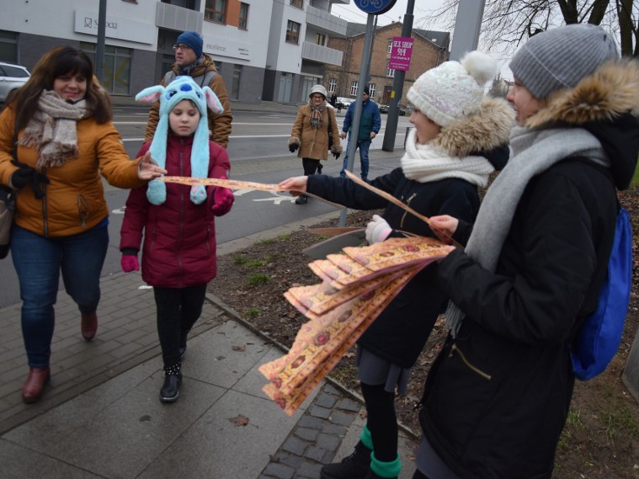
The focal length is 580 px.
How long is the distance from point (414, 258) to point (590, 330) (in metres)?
0.57

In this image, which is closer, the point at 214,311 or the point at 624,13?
the point at 214,311

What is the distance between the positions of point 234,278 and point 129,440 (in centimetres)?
269

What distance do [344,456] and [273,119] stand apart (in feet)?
92.0

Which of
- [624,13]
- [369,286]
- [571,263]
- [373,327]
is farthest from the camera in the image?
[624,13]

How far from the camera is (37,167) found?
3236 mm

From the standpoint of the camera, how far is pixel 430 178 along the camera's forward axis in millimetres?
2420

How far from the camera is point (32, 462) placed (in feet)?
9.56

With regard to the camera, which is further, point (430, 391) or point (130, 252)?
point (130, 252)

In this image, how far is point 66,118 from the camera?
328cm

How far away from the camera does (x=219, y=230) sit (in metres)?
7.78

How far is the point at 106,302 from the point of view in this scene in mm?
5021

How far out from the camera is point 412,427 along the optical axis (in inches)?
138

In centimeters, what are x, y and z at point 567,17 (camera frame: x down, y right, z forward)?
(-519, 578, 1351)

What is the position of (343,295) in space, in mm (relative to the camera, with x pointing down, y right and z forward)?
(181, 76, 1853)

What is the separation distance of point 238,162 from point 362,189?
11.6 metres

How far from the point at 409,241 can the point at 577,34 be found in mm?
830

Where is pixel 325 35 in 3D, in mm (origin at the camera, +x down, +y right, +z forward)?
(-19598, 567, 55502)

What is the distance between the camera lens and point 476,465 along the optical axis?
180 cm

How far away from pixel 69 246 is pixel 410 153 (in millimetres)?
2175

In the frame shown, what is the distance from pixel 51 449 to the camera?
3028 millimetres

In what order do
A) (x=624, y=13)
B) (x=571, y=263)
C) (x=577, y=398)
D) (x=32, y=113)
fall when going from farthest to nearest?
(x=624, y=13)
(x=577, y=398)
(x=32, y=113)
(x=571, y=263)

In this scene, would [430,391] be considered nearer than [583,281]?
No
